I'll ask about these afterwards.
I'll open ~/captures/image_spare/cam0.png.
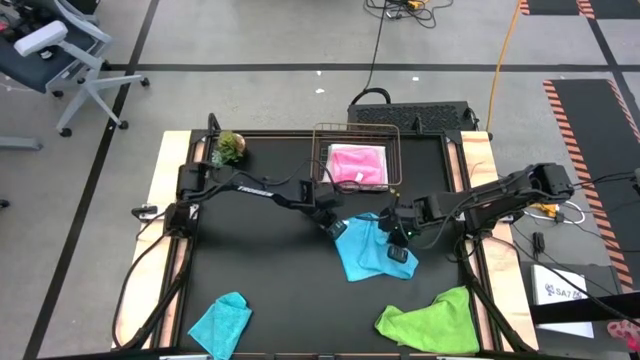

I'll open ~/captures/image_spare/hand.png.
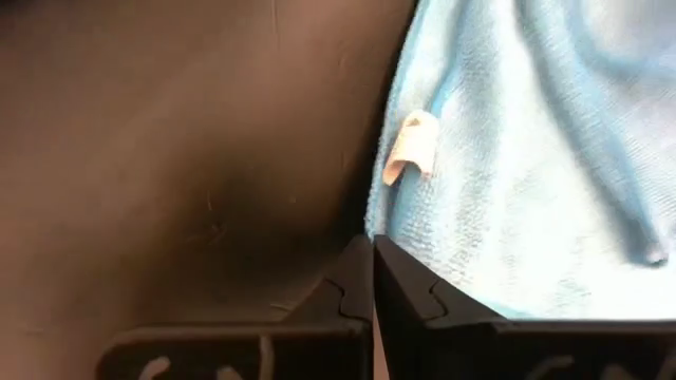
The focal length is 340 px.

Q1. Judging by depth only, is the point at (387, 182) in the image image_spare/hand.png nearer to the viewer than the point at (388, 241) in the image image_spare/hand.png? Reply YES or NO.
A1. NO.

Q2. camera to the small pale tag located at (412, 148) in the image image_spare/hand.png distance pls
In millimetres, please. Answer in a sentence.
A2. From where the picture was taken, the small pale tag located at (412, 148) in the image image_spare/hand.png is about 119 millimeters away.

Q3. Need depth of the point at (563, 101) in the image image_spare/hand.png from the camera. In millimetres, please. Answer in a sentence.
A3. The point at (563, 101) in the image image_spare/hand.png is at a depth of 146 millimeters.

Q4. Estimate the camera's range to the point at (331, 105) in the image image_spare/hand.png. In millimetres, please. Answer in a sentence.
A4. The camera is separated from the point at (331, 105) in the image image_spare/hand.png by 118 millimeters.

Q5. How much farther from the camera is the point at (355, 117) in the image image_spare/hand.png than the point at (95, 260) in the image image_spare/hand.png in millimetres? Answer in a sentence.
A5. The point at (355, 117) in the image image_spare/hand.png is more remote from the camera than the point at (95, 260) in the image image_spare/hand.png by 25 millimeters.

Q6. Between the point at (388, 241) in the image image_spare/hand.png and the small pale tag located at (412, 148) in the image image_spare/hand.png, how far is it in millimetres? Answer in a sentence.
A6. The real-world distance between the small pale tag located at (412, 148) in the image image_spare/hand.png and the point at (388, 241) in the image image_spare/hand.png is approximately 37 millimeters.

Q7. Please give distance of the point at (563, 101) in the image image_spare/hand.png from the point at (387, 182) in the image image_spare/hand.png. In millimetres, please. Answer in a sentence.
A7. The vector from the point at (563, 101) in the image image_spare/hand.png to the point at (387, 182) in the image image_spare/hand.png has a length of 92 millimeters.

